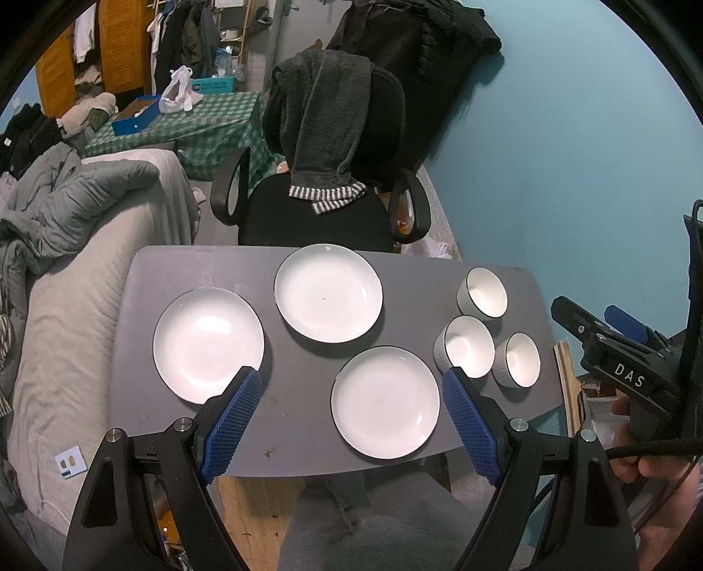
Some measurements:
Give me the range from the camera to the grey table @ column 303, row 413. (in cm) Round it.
Approximately 36 cm

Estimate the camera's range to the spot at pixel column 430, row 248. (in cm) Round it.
Approximately 99 cm

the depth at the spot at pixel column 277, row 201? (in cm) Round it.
Approximately 79 cm

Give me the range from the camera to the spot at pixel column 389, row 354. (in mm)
Approximately 413 mm

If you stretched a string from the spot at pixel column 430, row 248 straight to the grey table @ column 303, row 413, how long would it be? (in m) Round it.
Approximately 0.81 m

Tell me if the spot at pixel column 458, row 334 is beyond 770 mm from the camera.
No

